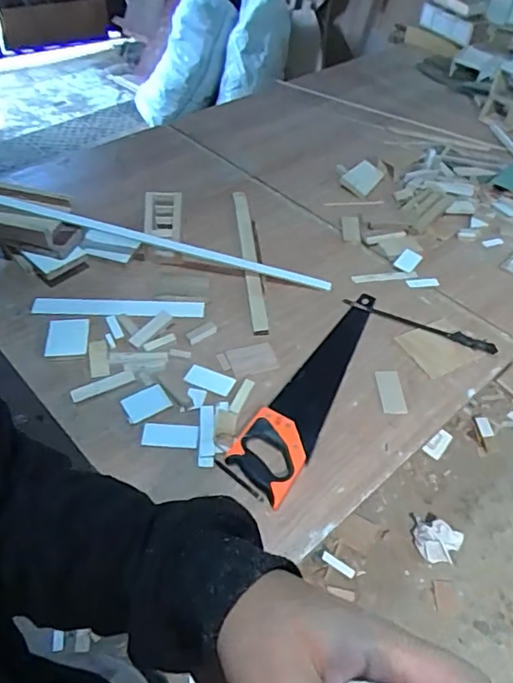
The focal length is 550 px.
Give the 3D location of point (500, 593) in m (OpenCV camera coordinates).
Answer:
(0.676, 0.697, 1.520)

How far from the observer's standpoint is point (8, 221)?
118.7 cm

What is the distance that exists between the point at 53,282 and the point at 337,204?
0.773 meters

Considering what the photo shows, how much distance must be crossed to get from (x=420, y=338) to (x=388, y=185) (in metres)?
0.592

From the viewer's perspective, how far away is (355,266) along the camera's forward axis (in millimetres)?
1270

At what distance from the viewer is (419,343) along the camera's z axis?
1.104 metres

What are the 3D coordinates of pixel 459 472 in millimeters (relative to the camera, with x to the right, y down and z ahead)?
(649, 419, 1760)

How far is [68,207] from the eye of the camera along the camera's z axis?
1219 mm

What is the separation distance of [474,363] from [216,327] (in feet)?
1.685

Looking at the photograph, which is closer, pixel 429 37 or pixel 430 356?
pixel 430 356

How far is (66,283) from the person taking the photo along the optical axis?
1.215 meters

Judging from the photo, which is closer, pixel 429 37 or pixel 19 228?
pixel 19 228

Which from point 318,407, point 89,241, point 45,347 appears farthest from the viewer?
point 89,241

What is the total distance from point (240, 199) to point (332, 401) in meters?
0.664

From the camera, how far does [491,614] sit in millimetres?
1484

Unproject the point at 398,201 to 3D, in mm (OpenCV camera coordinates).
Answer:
(376, -372, 1461)

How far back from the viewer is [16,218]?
1.189 m

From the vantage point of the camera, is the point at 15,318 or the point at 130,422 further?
the point at 15,318

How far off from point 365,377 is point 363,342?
0.096 meters

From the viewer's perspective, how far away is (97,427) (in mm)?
945

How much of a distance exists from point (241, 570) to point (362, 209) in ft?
4.172

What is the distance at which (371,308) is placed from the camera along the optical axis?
117.3 cm

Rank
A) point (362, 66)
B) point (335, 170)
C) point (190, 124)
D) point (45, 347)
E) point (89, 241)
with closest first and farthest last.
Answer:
point (45, 347) → point (89, 241) → point (335, 170) → point (190, 124) → point (362, 66)
